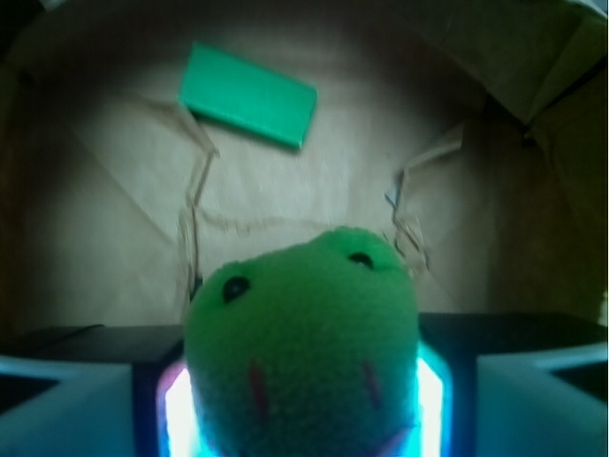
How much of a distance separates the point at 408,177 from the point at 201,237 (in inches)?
4.46

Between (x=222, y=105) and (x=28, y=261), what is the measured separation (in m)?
0.129

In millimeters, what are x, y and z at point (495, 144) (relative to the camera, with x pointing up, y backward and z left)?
(49, -165, -113)

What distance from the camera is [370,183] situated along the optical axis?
16.7cm

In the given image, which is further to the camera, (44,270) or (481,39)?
(44,270)

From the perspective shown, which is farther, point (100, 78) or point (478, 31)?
point (100, 78)

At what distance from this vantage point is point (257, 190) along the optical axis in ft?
0.541

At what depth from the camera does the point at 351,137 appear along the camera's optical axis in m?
0.164

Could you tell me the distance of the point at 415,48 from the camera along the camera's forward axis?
14.7 cm

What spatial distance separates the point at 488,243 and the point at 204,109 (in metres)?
0.164

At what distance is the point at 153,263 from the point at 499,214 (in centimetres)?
18.6

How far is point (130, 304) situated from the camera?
0.160 m

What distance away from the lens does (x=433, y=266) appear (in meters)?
0.169

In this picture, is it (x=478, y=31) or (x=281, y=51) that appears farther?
(x=281, y=51)

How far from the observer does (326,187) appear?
0.547ft

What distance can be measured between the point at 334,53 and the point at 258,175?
0.072 meters

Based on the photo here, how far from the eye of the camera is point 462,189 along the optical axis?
0.543 feet

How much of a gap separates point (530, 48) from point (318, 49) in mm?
93

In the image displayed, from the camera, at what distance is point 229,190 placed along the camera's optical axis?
164mm

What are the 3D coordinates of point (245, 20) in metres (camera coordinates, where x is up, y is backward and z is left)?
(0.105, -0.150, 0.022)

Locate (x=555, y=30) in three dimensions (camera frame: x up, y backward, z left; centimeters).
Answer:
(6.3, -8.5, -8.2)
